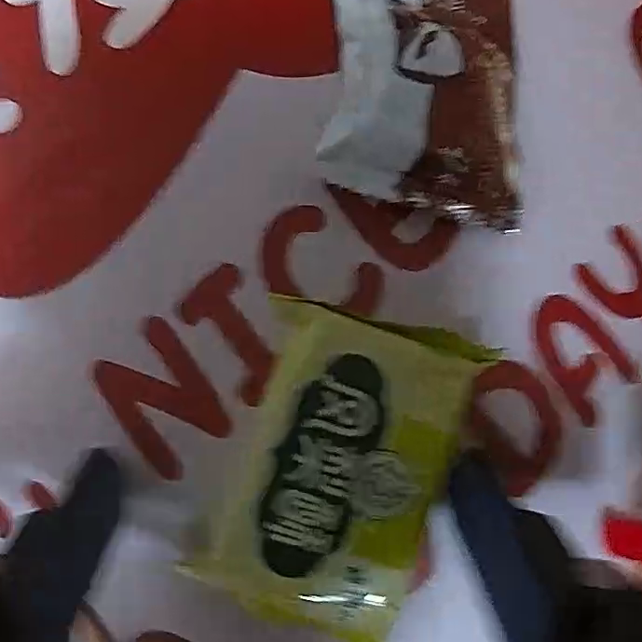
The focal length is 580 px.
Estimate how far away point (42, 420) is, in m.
0.13
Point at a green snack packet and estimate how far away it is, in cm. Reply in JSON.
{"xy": [317, 540], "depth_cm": 10.5}
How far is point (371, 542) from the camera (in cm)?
10.5
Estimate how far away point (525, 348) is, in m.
0.13
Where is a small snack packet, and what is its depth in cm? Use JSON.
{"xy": [420, 128], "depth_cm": 12.1}
